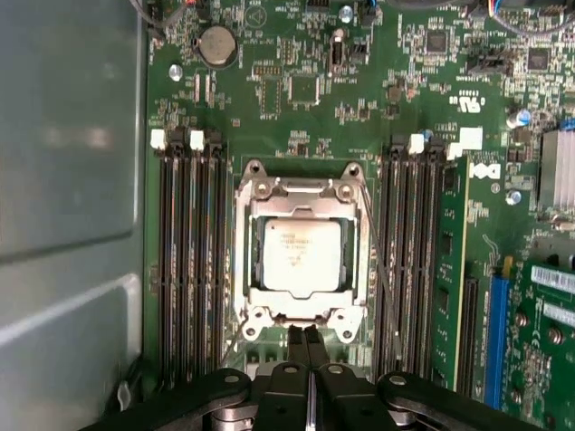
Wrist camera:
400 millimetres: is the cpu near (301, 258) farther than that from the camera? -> no
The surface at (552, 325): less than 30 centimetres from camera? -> yes
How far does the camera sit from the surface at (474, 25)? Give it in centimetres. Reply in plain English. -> The z-distance from the camera to the surface at (474, 25) is 20.6 centimetres.
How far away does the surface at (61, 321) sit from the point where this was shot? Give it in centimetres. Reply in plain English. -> The distance from the camera to the surface at (61, 321) is 14.3 centimetres.
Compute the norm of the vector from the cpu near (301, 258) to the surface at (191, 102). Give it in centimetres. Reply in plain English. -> Measured point to point, the cpu near (301, 258) and the surface at (191, 102) are 10.9 centimetres apart.
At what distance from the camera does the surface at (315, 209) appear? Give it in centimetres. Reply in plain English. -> The range from the camera to the surface at (315, 209) is 20.1 centimetres.
